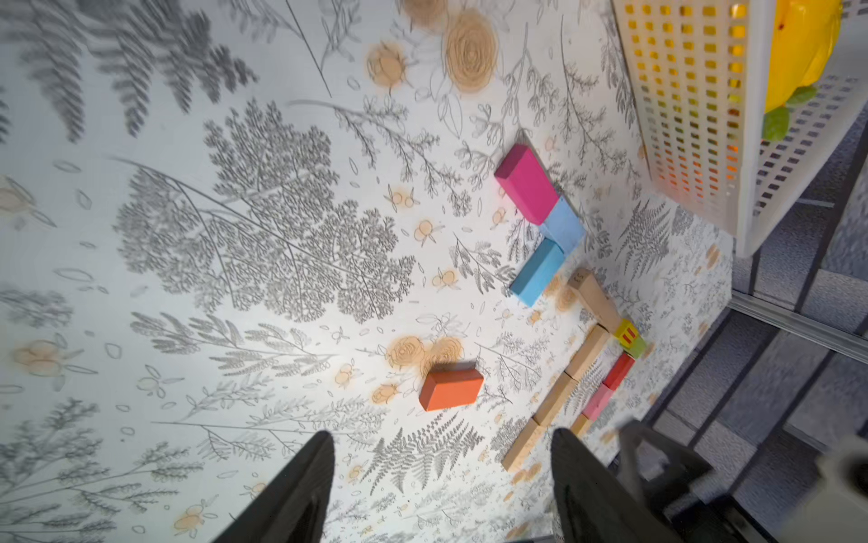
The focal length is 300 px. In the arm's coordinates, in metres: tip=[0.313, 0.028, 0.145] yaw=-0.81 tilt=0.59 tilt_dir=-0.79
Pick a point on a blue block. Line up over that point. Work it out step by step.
Blue block: pixel (538, 272)
Going straight down, the gripper lands at: (324, 276)
Error right in the picture ~ 0.182 m
Error up in the picture ~ -0.041 m
Picture right, in the arm's axes = (cos(yaw), sin(yaw)) = (cos(-0.81), sin(-0.81)) = (0.689, -0.724)
Picture up, in the arm's axes = (-sin(yaw), cos(yaw)) = (0.724, 0.689)
Move = error right * picture right + error up * picture up = 0.182 * (0.689, -0.724) + (-0.041) * (0.724, 0.689) = (0.096, -0.160) m
New position = tip + move = (0.313, 0.028) + (0.096, -0.160) = (0.409, -0.132) m
Distance to move = sqrt(0.096**2 + (-0.160)**2) = 0.187 m
Lined up before the move (within 0.02 m)? 0.187 >= 0.02, so no
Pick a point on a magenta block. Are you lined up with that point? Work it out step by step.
Magenta block: pixel (522, 178)
Going straight down, the gripper lands at: (324, 276)
Error right in the picture ~ 0.145 m
Error up in the picture ~ 0.044 m
Picture right, in the arm's axes = (cos(yaw), sin(yaw)) = (cos(-0.81), sin(-0.81)) = (0.689, -0.724)
Picture up, in the arm's axes = (-sin(yaw), cos(yaw)) = (0.724, 0.689)
Move = error right * picture right + error up * picture up = 0.145 * (0.689, -0.724) + 0.044 * (0.724, 0.689) = (0.132, -0.075) m
New position = tip + move = (0.313, 0.028) + (0.132, -0.075) = (0.445, -0.047) m
Distance to move = sqrt(0.132**2 + (-0.075)**2) = 0.152 m
Lined up (within 0.02 m)? 0.152 >= 0.02, so no
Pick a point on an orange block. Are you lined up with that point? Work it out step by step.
Orange block: pixel (450, 389)
Going straight down, the gripper lands at: (324, 276)
Error right in the picture ~ 0.087 m
Error up in the picture ~ -0.127 m
Picture right, in the arm's axes = (cos(yaw), sin(yaw)) = (cos(-0.81), sin(-0.81)) = (0.689, -0.724)
Picture up, in the arm's axes = (-sin(yaw), cos(yaw)) = (0.724, 0.689)
Move = error right * picture right + error up * picture up = 0.087 * (0.689, -0.724) + (-0.127) * (0.724, 0.689) = (-0.032, -0.150) m
New position = tip + move = (0.313, 0.028) + (-0.032, -0.150) = (0.281, -0.122) m
Distance to move = sqrt((-0.032)**2 + (-0.150)**2) = 0.153 m
Lined up (within 0.02 m)? 0.153 >= 0.02, so no
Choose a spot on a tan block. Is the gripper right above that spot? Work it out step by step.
Tan block: pixel (592, 347)
Going straight down, the gripper lands at: (324, 276)
Error right in the picture ~ 0.317 m
Error up in the picture ~ -0.185 m
Picture right, in the arm's axes = (cos(yaw), sin(yaw)) = (cos(-0.81), sin(-0.81)) = (0.689, -0.724)
Picture up, in the arm's axes = (-sin(yaw), cos(yaw)) = (0.724, 0.689)
Move = error right * picture right + error up * picture up = 0.317 * (0.689, -0.724) + (-0.185) * (0.724, 0.689) = (0.084, -0.357) m
New position = tip + move = (0.313, 0.028) + (0.084, -0.357) = (0.397, -0.329) m
Distance to move = sqrt(0.084**2 + (-0.357)**2) = 0.367 m
Lined up (within 0.02 m)? 0.367 >= 0.02, so no
